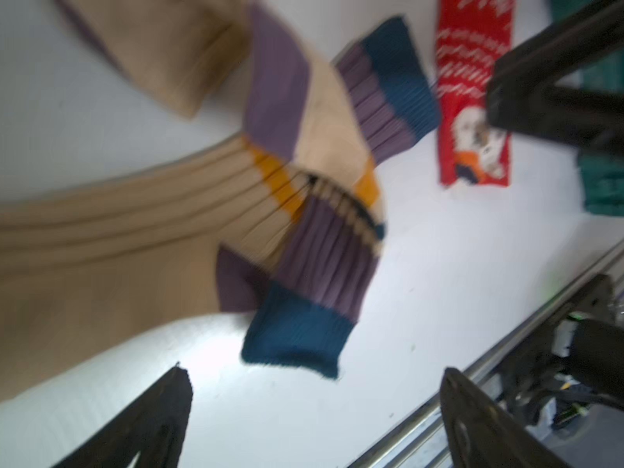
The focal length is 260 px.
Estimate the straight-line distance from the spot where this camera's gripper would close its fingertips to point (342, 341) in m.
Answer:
0.074

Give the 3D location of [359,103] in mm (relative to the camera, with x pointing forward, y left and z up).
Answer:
(169, -31, 80)

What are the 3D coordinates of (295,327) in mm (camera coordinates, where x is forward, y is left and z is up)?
(153, 10, -51)

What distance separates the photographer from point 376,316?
0.191 m

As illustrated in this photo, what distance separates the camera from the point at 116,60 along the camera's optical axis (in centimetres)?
11.9

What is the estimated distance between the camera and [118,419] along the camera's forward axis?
2.74 inches

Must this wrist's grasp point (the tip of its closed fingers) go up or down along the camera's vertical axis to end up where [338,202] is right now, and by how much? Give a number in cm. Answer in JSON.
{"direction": "up", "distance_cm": 6.8}

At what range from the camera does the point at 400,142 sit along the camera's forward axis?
0.179m

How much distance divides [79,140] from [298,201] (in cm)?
10.7

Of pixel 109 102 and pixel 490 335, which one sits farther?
pixel 490 335

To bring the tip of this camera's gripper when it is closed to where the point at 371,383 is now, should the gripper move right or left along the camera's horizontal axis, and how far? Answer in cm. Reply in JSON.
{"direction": "right", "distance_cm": 4.3}

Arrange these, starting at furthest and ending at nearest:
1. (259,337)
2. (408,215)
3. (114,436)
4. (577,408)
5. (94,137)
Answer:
(577,408) → (408,215) → (259,337) → (94,137) → (114,436)

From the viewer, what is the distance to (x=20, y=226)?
11.4 centimetres

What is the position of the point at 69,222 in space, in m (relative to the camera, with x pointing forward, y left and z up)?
(0.120, 0.110, 0.005)

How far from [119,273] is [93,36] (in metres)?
0.103

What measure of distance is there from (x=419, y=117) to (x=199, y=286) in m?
0.175

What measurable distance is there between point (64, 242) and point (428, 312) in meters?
0.232

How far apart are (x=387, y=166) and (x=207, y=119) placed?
119mm

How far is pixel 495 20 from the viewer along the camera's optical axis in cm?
20.2

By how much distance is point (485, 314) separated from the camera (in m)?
0.237

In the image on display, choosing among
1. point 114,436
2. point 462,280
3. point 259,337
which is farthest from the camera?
point 462,280

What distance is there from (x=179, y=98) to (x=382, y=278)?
16.2 centimetres

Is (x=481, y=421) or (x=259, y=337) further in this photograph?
(x=259, y=337)

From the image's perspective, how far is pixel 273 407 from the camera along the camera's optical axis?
168mm

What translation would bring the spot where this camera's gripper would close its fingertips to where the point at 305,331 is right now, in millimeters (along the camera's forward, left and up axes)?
(60, 4, -5)

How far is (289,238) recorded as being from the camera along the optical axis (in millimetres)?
159

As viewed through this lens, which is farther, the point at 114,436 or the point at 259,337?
the point at 259,337
